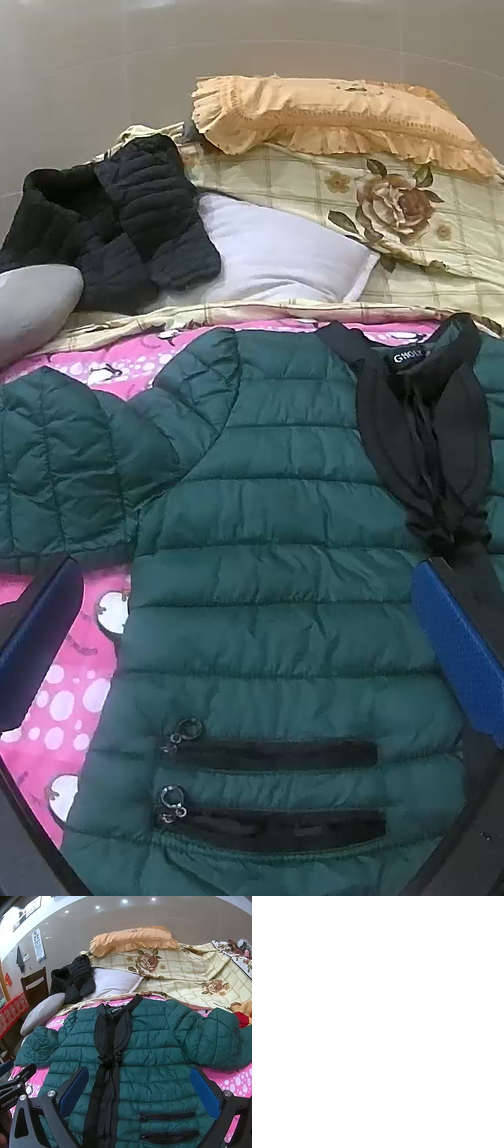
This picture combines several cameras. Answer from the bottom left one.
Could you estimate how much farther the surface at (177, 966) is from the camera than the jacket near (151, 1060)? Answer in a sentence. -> It's 51.0cm farther away.
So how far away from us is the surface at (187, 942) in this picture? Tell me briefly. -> Estimated at 88.5cm.
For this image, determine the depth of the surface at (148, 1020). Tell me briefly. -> Roughly 35.3cm from the viewpoint.
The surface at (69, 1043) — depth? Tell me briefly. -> Maybe 36.0cm.
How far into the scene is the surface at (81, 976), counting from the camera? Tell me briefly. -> Close to 80.7cm.
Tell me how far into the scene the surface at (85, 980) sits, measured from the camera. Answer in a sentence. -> It's about 82.2cm away.
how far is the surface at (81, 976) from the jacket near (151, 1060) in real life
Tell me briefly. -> About 79.0cm apart.
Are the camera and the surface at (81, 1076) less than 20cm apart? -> Yes
